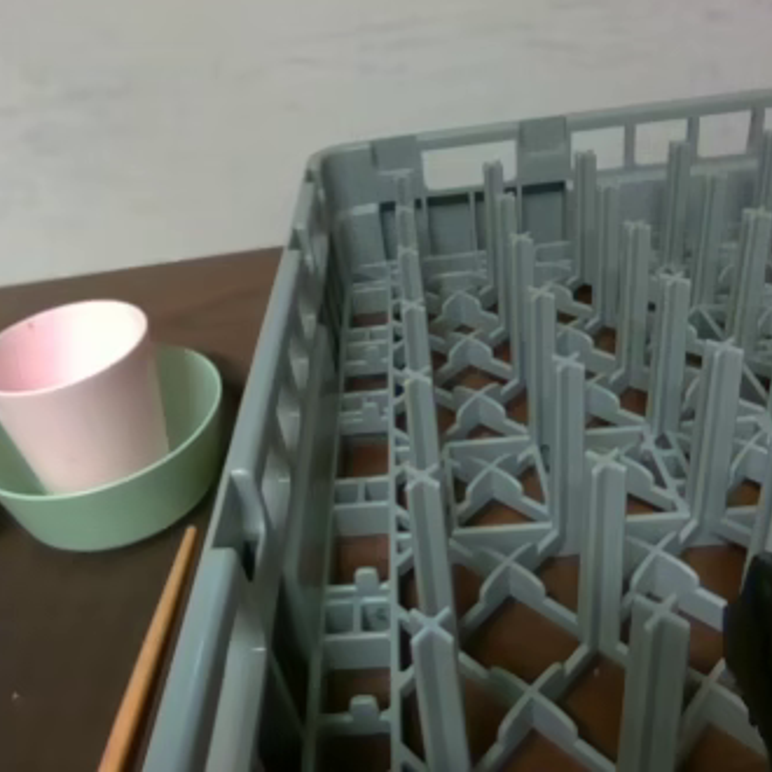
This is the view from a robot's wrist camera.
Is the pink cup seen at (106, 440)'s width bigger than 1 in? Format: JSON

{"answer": true}

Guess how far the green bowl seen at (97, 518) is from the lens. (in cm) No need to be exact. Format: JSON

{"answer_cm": 32}

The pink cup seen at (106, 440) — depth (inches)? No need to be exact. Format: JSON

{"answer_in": 12}

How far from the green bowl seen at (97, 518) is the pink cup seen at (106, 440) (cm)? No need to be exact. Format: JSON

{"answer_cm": 3}

